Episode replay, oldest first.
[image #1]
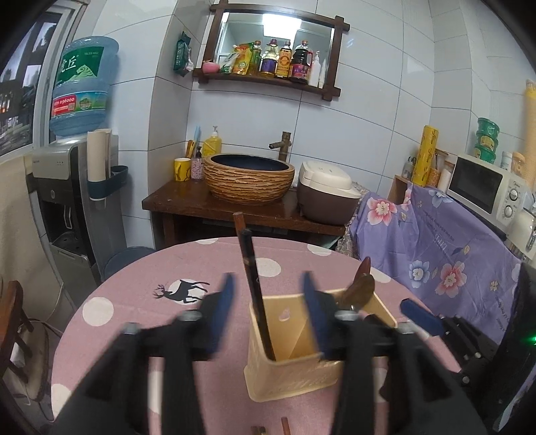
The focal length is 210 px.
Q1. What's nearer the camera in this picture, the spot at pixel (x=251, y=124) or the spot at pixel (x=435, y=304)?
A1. the spot at pixel (x=435, y=304)

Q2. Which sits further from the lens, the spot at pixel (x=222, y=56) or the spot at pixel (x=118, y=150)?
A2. the spot at pixel (x=222, y=56)

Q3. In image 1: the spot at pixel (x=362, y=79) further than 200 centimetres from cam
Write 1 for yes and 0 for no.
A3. 0

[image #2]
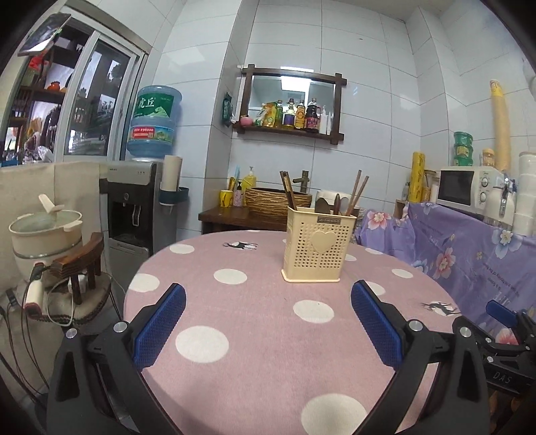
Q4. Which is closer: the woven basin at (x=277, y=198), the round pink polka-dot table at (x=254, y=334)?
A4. the round pink polka-dot table

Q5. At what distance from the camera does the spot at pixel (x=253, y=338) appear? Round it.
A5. 25 centimetres

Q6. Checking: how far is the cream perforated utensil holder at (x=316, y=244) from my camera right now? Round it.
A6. 42 centimetres

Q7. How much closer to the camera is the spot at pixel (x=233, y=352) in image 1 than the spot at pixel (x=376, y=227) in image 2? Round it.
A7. 68 centimetres

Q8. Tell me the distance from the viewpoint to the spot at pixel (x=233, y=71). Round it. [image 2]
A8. 109 centimetres

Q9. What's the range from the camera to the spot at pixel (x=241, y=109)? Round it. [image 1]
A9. 96 centimetres

